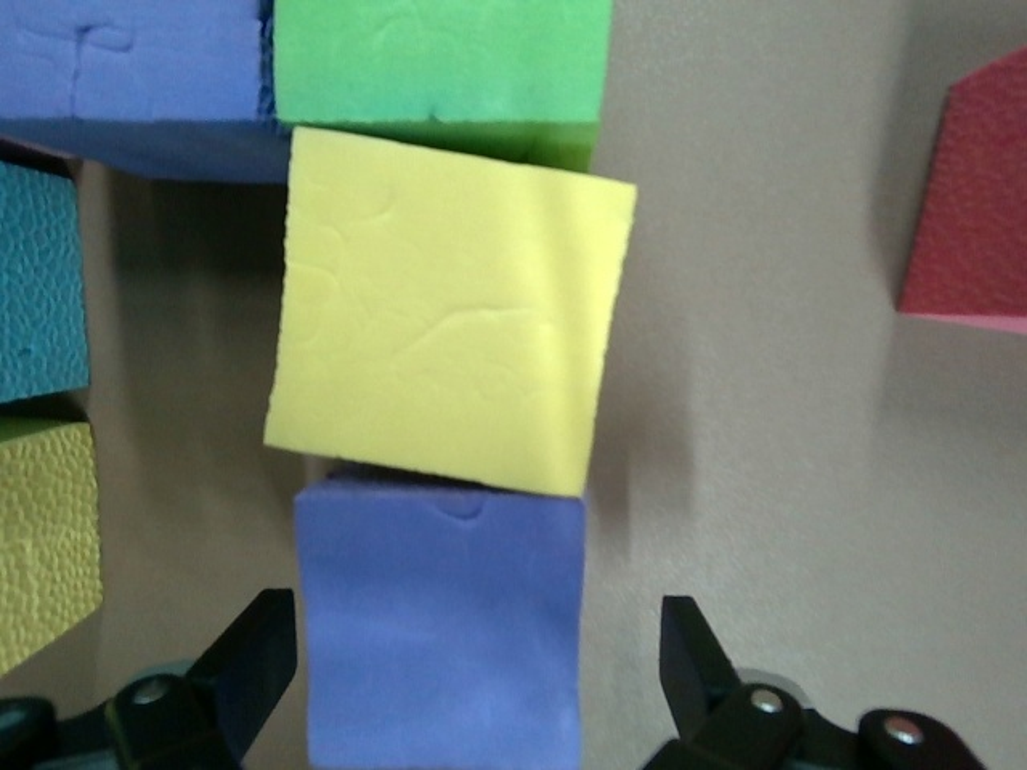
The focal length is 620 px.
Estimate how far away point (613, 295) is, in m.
0.112
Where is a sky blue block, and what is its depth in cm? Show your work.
Location: (443, 589)
Edges: (307, 622), (578, 626)
Apparent size = sqrt((578 - 307)**2 + (626 - 622)**2) = 271 px
True size ~ 5.5 cm
Distance = focal length * true size / apparent size = 620 * 5.5 / 271 = 12.6 cm
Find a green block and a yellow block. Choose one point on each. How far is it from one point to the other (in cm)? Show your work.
Green block: pixel (498, 79), depth ~ 10.7 cm
Yellow block: pixel (446, 303), depth ~ 11.3 cm
Difference across the image ~ 4.0 cm
Depth difference = 11.3 - 10.7 = 0.6 cm
Straight-line distance = sqrt(difference across the image**2 + depth difference**2) = sqrt(4.0**2 + 0.6**2) = 4.0 cm
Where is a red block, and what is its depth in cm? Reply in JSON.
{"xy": [968, 268], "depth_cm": 14.2}
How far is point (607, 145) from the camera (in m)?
0.165
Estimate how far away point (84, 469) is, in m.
0.179
